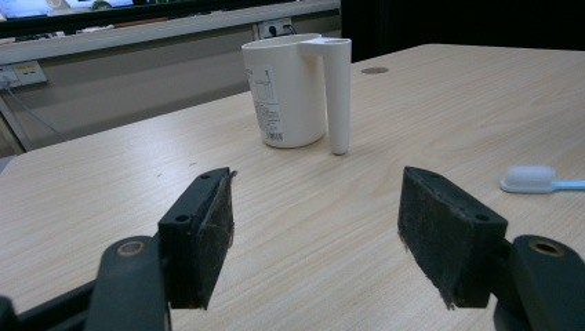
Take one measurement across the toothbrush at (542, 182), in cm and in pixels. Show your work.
Actual span ≈ 1.8 cm
Endpoints: (542, 166), (542, 192)
Span in the image = 192 − 166 = 26 px
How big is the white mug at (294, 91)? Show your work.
Actual span ≈ 11.7 cm
Endpoints: (294, 147), (296, 34)
Span in the image = √((296 − 294)² + (147 − 34)²) = 113 px
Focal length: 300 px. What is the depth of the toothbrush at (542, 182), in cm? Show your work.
Depth = focal length × actual span ÷ span in the image = 300 × 1.8 ÷ 26 = 20.8 cm
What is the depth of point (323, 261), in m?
0.170
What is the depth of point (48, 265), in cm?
19.3
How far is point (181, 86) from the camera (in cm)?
156.9
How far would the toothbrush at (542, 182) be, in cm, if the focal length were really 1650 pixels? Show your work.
Depth = focal length × actual span ÷ span in the image = 1650 × 1.8 ÷ 26 = 114.2 cm
